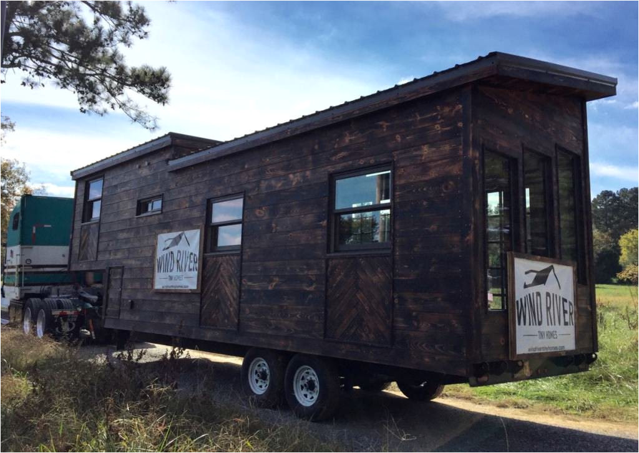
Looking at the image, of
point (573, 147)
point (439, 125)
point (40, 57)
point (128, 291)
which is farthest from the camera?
point (128, 291)

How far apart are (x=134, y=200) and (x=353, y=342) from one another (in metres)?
6.41

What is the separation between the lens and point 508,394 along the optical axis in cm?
870

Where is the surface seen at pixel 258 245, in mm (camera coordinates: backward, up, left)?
(-8383, -270, 876)

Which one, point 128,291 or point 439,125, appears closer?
point 439,125

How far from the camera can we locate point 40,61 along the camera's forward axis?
365 inches

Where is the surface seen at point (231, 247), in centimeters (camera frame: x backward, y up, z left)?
(-898, -33, 136)

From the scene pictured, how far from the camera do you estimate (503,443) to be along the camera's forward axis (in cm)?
612

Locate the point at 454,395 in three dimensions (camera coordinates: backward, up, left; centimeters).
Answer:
(-879, -255, -204)

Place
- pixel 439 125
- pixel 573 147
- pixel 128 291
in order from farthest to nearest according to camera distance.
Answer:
1. pixel 128 291
2. pixel 573 147
3. pixel 439 125

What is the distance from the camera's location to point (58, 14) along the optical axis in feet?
29.5

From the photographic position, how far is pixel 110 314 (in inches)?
456

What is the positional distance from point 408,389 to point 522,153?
12.0 ft

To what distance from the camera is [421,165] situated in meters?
6.36

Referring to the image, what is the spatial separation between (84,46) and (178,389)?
569 centimetres

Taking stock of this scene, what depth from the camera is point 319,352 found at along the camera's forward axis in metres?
7.11

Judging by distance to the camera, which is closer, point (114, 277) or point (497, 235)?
point (497, 235)

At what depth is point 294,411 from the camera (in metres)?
7.11

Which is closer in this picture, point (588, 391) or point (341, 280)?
point (341, 280)

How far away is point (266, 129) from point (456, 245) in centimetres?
374

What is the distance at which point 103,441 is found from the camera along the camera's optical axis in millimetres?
4836

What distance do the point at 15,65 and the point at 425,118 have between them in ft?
22.1

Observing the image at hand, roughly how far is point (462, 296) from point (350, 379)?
2.10m
